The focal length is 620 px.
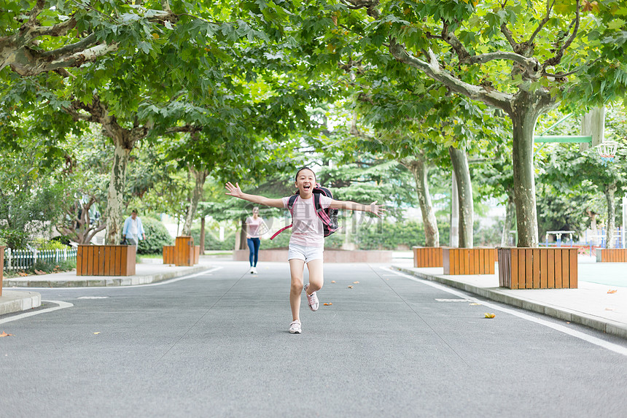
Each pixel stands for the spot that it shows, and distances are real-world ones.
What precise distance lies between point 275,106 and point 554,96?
264 inches

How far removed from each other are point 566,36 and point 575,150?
16.8 m

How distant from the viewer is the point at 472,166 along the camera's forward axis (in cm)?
2748

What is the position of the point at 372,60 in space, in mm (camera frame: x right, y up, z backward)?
(1155, 2890, -12008)

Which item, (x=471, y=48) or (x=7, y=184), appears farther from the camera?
(x=7, y=184)

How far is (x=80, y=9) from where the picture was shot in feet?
27.8

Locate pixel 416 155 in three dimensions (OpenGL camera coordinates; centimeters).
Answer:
(404, 208, -2420)

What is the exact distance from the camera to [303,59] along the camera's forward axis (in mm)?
14062

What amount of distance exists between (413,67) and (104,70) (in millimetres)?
6078

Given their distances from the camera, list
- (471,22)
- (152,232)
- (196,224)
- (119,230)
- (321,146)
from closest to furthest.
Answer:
(471,22), (119,230), (321,146), (152,232), (196,224)

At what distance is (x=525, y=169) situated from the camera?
12547 millimetres

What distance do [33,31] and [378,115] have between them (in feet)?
24.2

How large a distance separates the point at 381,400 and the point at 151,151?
81.3 feet

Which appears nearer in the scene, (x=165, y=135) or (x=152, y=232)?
(x=165, y=135)

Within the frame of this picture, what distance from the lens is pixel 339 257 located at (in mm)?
34031

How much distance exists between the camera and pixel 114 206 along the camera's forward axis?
16469 mm

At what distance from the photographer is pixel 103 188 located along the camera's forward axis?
2594cm

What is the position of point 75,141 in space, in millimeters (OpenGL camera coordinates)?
(-10232, 2914, -26562)

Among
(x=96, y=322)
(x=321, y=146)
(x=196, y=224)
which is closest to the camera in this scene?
(x=96, y=322)

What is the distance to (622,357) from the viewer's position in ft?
18.7

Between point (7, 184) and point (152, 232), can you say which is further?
point (152, 232)

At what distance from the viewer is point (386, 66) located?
12.5 meters

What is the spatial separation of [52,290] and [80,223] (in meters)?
15.3
